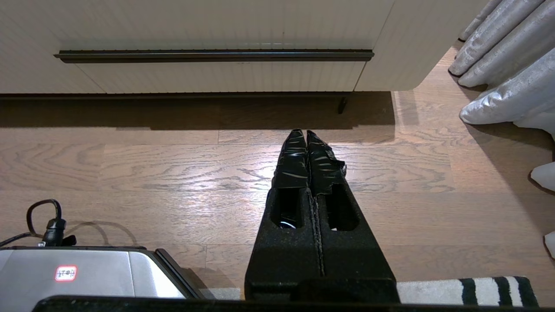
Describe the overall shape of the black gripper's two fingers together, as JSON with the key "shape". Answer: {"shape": "tapered, narrowing towards the tips"}
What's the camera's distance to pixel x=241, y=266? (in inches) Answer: 25.6
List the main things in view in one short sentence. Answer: A wooden floor, a pale piece of furniture with a dark horizontal strip, silvery-grey fabric, a grey device with a black cable, a black-and-white striped item and a black gripper are in view.
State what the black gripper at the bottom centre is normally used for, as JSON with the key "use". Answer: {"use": "grasping and holding objects"}
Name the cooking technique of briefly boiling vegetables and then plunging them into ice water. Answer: Blanching
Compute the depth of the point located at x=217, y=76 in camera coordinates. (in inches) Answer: 24.1
